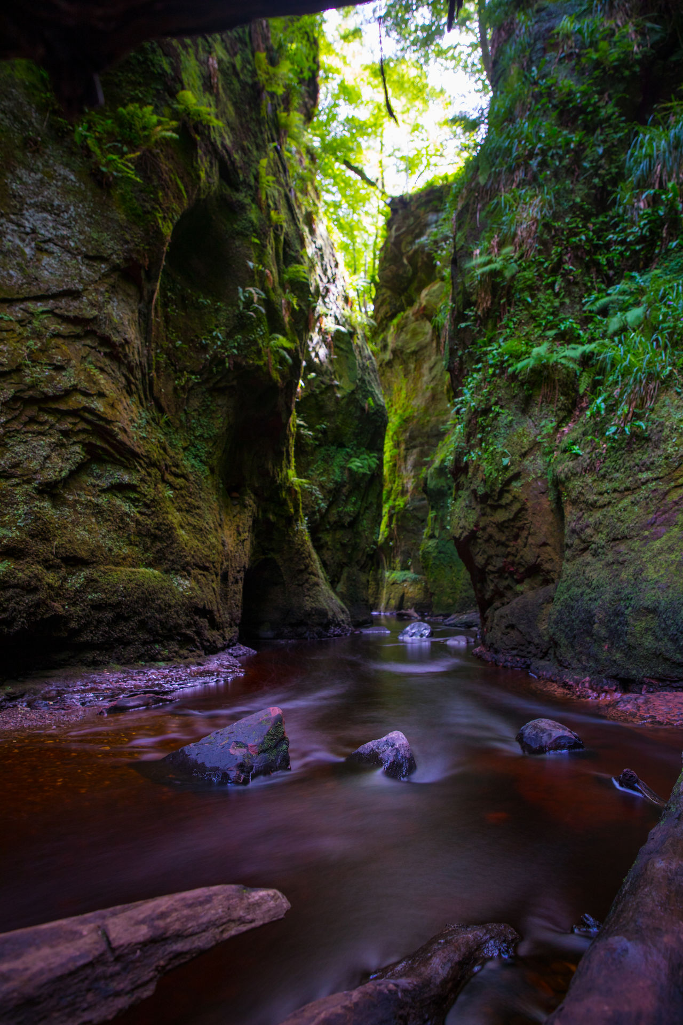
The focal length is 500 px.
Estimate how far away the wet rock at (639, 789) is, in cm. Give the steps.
Edge pixels: (612, 778), (666, 802)
True size ≈ 33.2 cm
Size in the image = √((666 − 612)² + (802 − 778)²) = 59 px
Depth = focal length × true size ÷ size in the image = 500 × 33.2 ÷ 59 = 281.4 cm
